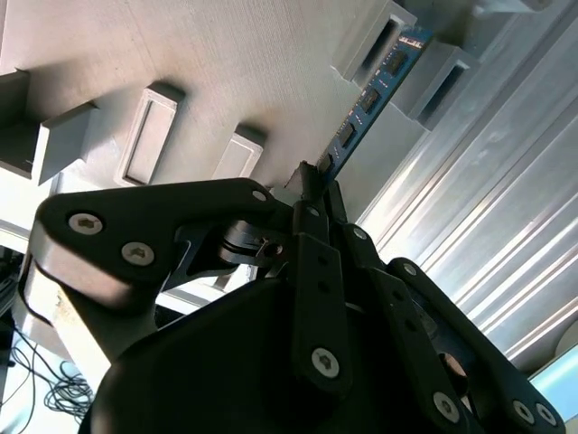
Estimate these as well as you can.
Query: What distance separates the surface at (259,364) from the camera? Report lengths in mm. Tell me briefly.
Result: Close to 68 mm.
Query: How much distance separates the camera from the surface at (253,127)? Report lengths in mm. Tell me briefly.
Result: Approximately 192 mm.
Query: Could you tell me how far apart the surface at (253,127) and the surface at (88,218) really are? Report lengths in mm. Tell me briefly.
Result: Roughly 125 mm in a straight line.
